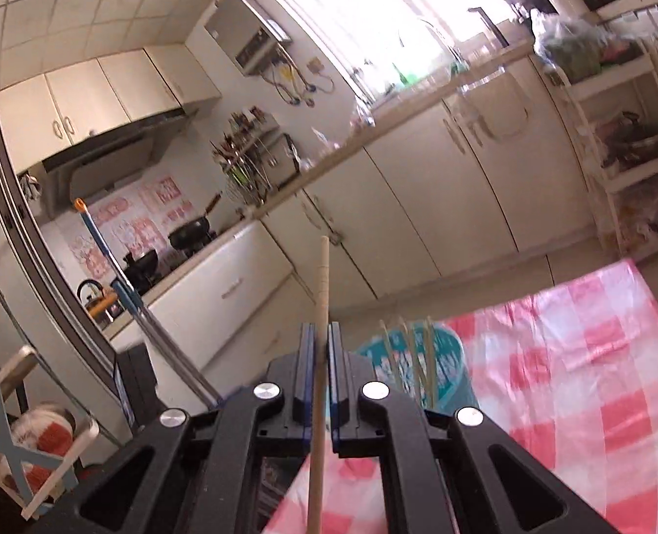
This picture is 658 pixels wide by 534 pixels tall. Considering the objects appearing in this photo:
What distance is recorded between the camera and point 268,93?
1664 mm

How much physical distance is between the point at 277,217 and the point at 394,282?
664 millimetres

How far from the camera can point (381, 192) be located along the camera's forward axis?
3.900 ft

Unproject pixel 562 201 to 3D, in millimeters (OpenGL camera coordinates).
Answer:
(860, 233, -840)

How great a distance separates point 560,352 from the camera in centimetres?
27.9

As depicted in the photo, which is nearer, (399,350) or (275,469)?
(399,350)

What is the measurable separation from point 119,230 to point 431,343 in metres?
1.844

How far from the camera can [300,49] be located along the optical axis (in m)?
1.425

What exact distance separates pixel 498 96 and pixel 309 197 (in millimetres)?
919

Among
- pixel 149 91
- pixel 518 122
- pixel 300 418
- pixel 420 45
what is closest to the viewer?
pixel 300 418

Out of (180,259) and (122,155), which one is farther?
(180,259)

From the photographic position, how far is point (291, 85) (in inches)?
62.09

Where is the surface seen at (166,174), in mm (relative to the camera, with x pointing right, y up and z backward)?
(-1125, 634, -1799)

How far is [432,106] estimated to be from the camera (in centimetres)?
90.6

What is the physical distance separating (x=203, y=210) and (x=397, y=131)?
148.9cm

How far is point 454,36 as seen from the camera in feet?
3.654

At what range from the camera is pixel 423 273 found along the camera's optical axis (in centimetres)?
131.9
